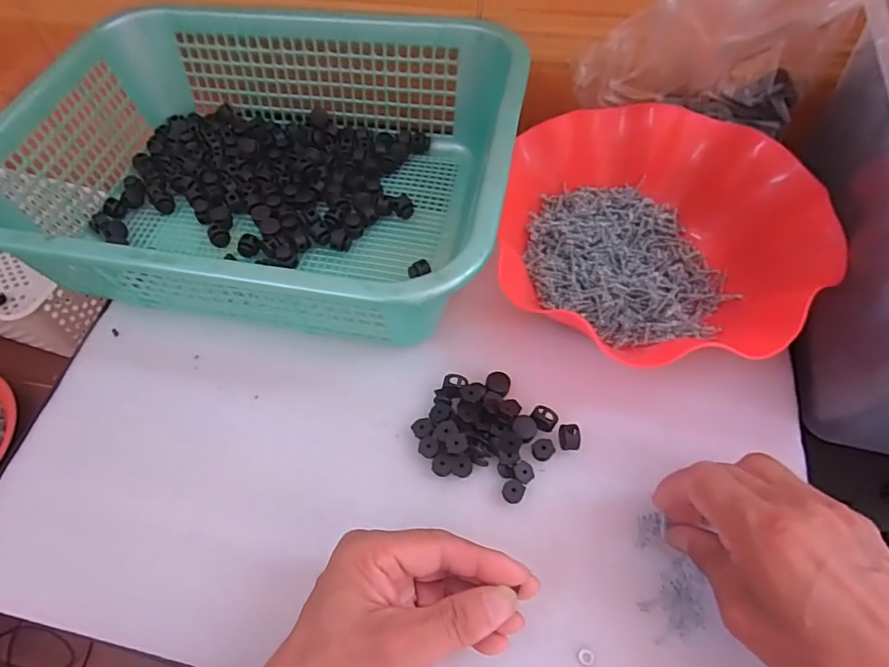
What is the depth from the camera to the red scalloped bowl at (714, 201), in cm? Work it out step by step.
Edge pixels: (496, 239), (846, 239)
True size parallel to the image plane ~ 25.6 cm
Apparent size = 846 - 496 = 350 px
Focal length ~ 500 px
Depth = focal length * true size / apparent size = 500 * 25.6 / 350 = 36.6 cm
